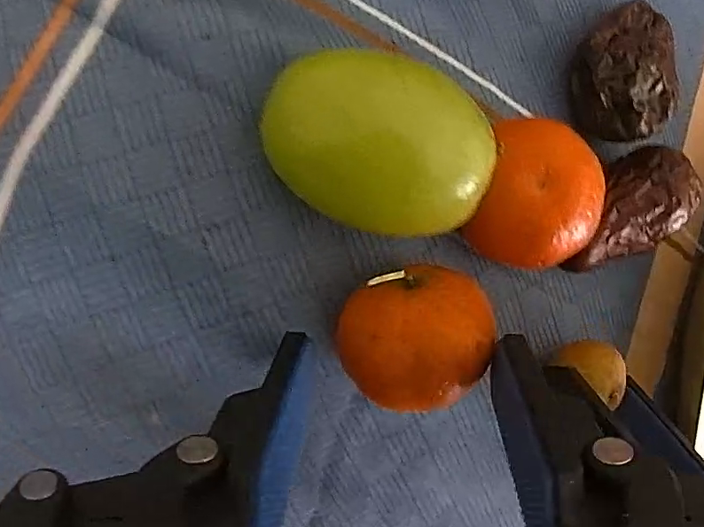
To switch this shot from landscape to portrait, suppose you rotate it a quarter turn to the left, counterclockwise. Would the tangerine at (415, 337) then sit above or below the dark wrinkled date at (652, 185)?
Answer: below
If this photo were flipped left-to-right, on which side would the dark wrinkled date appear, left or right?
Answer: left
